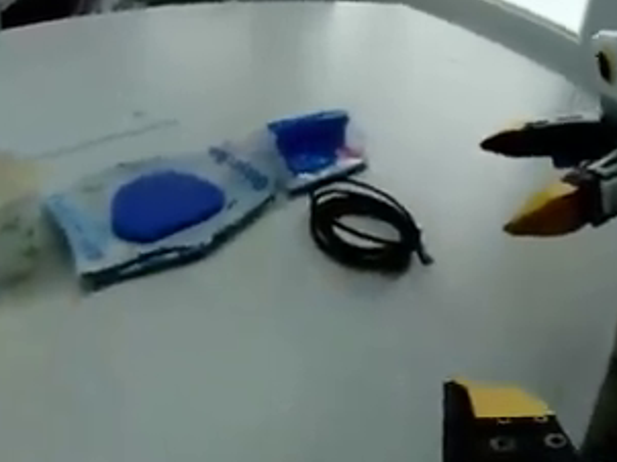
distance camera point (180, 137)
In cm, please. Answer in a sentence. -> The z-distance from the camera to point (180, 137) is 49.7 centimetres.
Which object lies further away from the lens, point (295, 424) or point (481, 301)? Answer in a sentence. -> Of point (295, 424) and point (481, 301), the more remote from the camera is point (481, 301).
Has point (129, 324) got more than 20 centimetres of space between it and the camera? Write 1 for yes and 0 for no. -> 1
